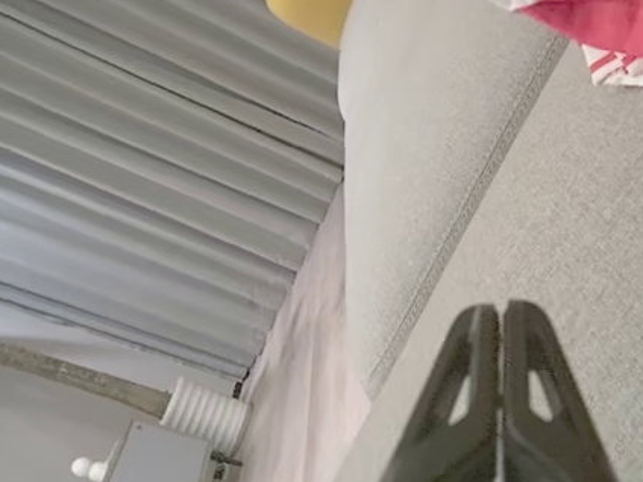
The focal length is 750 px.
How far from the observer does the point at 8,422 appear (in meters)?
3.501

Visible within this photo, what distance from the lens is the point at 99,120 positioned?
12.676 ft

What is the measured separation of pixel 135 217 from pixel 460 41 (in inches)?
137.12

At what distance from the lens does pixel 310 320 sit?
3094 millimetres

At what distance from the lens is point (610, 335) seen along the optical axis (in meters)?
0.224

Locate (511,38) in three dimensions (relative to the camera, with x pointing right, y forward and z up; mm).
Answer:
(155, 603, 167)

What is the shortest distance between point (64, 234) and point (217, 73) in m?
1.132

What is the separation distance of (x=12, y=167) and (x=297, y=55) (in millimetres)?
1454

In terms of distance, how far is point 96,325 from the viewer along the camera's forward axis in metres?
4.259

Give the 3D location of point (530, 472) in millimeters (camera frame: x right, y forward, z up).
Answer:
(21, 73, -24)

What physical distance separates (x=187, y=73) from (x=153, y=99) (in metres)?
0.203

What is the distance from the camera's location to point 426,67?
30.83 inches

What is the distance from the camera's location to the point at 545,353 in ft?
0.299

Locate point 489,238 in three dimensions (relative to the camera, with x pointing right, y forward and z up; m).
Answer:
(0.085, 0.376, 0.001)

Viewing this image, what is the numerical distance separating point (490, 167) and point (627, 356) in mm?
404

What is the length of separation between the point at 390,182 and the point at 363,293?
0.114 meters

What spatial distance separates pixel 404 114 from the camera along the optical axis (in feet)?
2.623

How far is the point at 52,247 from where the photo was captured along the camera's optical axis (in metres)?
4.110
